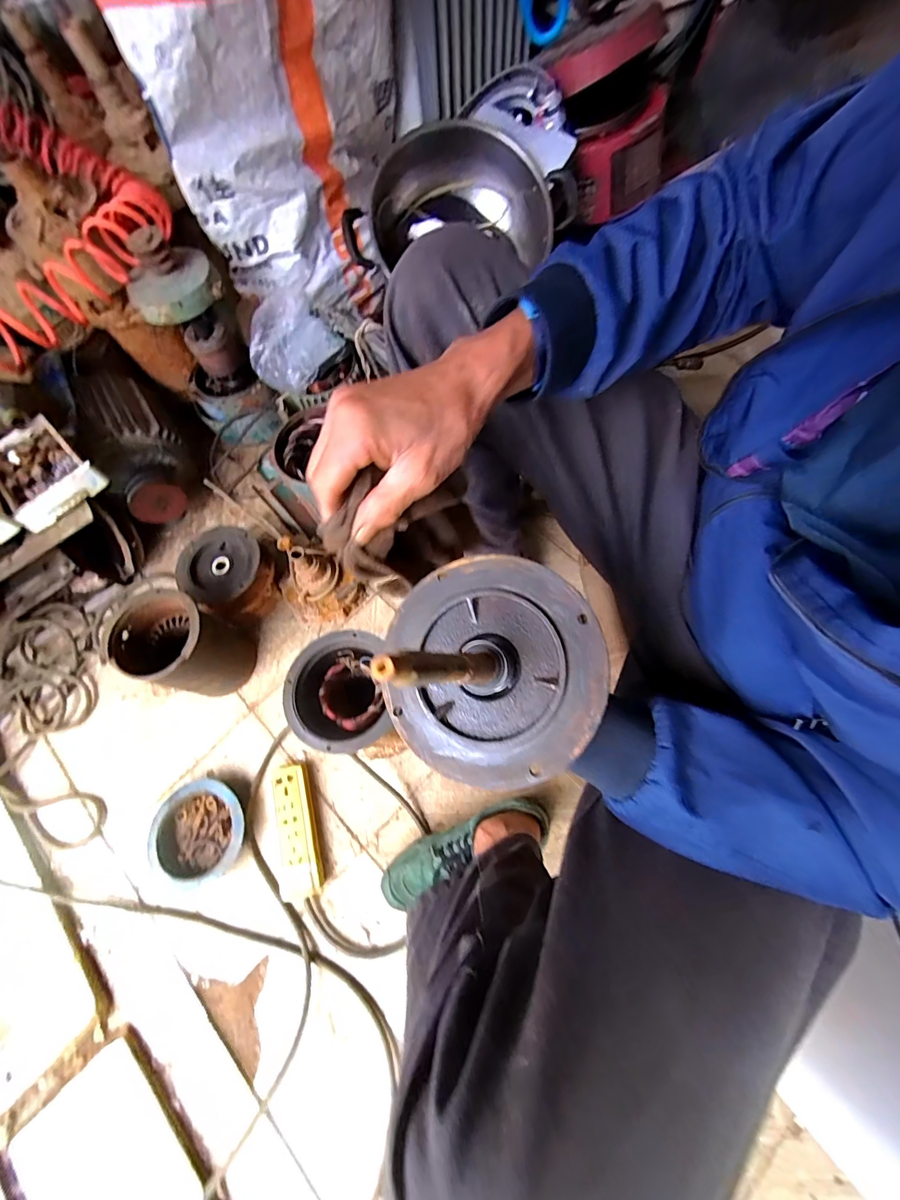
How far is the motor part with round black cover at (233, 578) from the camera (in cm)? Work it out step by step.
Opposite edges: (175, 572), (276, 572)
Actual size: about 18.0 cm
Size in the image = 276 - 175 = 101 px
Focal length: about 440 px
Distance from the camera = focal length * actual size / size in the image = 440 * 18.0 / 101 = 78.4 cm
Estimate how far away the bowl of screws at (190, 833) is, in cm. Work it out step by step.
Opposite edges: (196, 779), (196, 888)
Actual size: about 17.4 cm
Size in the image = 888 - 779 = 109 px
Distance from the camera = focal length * actual size / size in the image = 440 * 17.4 / 109 = 70.2 cm
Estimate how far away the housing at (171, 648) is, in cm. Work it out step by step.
Opposite edges: (120, 608), (249, 681)
Actual size: about 24.8 cm
Size in the image = sqrt((249 - 120)^2 + (681 - 608)^2) = 148 px
Distance from the camera = focal length * actual size / size in the image = 440 * 24.8 / 148 = 73.7 cm
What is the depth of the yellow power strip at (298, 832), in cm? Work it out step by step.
Opposite edges: (291, 763), (305, 900)
Actual size: about 21.7 cm
Size in the image = sqrt((305 - 291)^2 + (900 - 763)^2) = 138 px
Distance from the camera = focal length * actual size / size in the image = 440 * 21.7 / 138 = 69.2 cm
